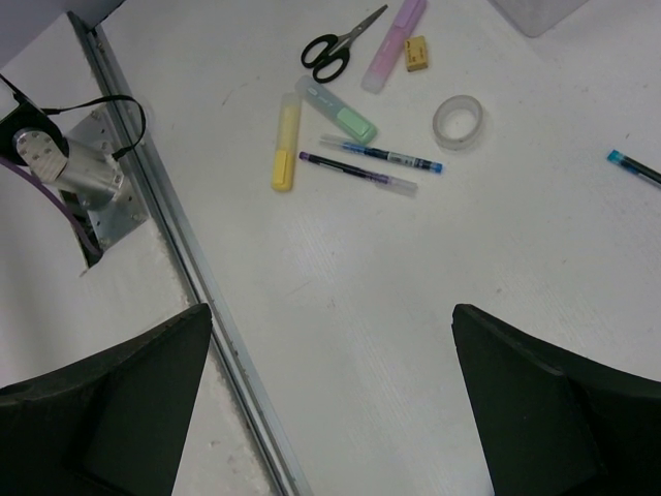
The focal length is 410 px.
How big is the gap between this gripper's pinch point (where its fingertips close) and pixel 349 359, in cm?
28.8

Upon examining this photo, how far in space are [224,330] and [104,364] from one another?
0.398 meters

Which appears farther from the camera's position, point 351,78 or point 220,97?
point 220,97

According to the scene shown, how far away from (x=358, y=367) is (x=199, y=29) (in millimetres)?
491

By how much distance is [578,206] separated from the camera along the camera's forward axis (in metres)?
0.375

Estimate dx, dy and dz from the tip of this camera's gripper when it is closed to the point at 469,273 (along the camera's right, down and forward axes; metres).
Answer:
(0.133, -0.001, 0.248)

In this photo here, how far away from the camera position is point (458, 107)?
421mm

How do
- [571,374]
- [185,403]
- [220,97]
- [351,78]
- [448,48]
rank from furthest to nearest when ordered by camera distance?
1. [220,97]
2. [351,78]
3. [448,48]
4. [185,403]
5. [571,374]

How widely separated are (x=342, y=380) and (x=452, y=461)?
0.128m

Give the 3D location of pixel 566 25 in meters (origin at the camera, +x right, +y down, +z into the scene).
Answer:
(0.230, -0.225, 0.401)

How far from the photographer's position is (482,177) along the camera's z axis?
15.98 inches

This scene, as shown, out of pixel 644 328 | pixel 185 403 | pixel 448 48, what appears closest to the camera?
pixel 185 403

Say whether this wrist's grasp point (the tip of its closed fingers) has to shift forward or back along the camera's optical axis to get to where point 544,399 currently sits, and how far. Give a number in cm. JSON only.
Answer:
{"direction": "back", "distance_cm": 6.4}

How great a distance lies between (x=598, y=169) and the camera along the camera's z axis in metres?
0.373

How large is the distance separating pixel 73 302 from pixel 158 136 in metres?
0.254

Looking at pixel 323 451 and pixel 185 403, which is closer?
pixel 185 403

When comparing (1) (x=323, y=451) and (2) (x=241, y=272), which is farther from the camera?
(2) (x=241, y=272)

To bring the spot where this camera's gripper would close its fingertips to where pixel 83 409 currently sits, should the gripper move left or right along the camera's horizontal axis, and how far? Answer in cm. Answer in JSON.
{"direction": "left", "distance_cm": 4.5}

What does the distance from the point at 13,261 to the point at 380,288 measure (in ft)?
1.816

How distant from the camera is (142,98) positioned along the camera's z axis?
56.8 cm

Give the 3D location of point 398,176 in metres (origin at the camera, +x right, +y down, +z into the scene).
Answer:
(0.066, -0.080, 0.433)

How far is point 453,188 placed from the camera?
41.3cm

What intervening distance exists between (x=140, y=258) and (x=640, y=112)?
1.869 ft

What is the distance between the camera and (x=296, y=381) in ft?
1.436

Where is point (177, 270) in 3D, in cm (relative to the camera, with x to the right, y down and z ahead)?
(-19.7, 2.4, 50.3)

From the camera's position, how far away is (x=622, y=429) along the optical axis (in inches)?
2.45

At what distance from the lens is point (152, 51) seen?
1.886 ft
